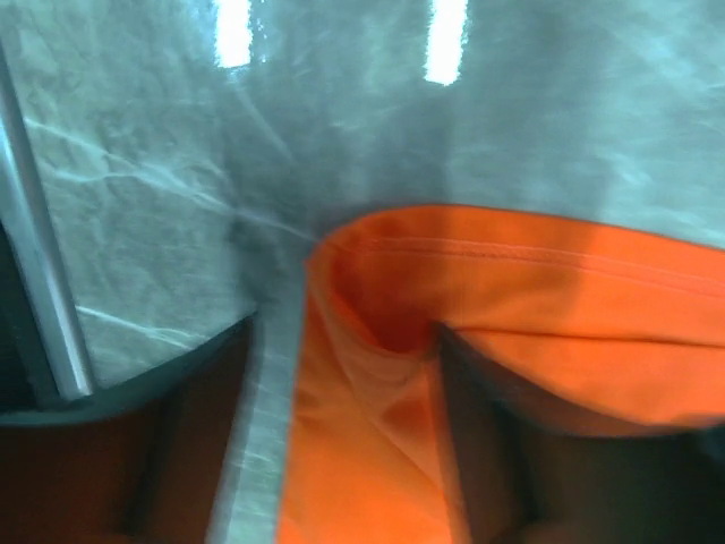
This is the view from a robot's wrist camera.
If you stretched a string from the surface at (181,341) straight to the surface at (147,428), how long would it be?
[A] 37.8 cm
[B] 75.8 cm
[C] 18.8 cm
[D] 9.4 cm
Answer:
[D] 9.4 cm
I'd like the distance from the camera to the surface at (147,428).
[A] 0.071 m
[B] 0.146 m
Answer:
[A] 0.071 m
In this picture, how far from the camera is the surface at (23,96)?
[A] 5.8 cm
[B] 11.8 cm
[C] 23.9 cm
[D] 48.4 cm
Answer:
[B] 11.8 cm
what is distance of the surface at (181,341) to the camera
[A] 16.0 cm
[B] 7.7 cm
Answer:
[A] 16.0 cm
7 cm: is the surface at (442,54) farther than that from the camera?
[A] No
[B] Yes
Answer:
[B] Yes
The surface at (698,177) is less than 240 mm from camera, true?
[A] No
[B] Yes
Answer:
[B] Yes
